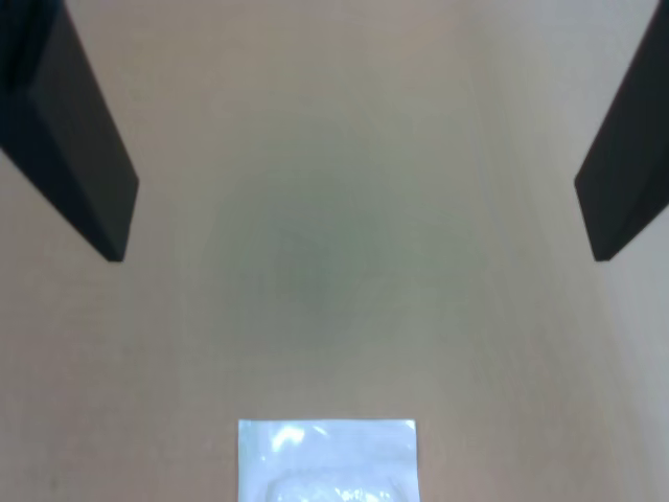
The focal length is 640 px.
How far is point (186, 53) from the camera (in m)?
0.355
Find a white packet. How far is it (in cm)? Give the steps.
Location: (326, 461)
Edges: (238, 460), (416, 460)
Size in the image = 416 − 238 = 178 px
True size ≈ 7.0 cm
Distance = focal length × true size ÷ size in the image = 640 × 7.0 ÷ 178 = 25.2 cm
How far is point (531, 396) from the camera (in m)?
0.276
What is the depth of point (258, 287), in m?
0.289
